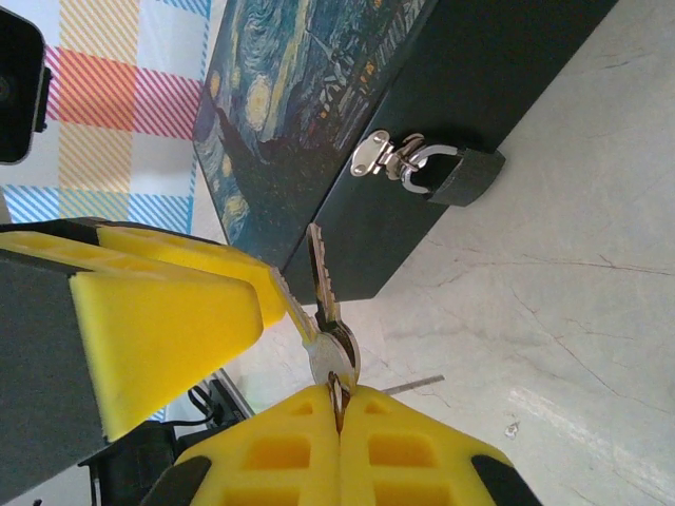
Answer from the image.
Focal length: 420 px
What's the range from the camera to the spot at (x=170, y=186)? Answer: 63.0 cm
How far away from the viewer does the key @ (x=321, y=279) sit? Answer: 9.9 cm
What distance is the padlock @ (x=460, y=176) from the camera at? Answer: 18.7 cm
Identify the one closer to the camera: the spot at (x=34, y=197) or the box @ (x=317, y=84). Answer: The box @ (x=317, y=84)
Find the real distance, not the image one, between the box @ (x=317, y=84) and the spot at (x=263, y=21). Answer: 7.5 cm
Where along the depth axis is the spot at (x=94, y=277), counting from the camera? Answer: 8.1 cm
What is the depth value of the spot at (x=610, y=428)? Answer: 16.6 cm
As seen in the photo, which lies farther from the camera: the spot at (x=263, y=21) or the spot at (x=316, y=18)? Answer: The spot at (x=263, y=21)
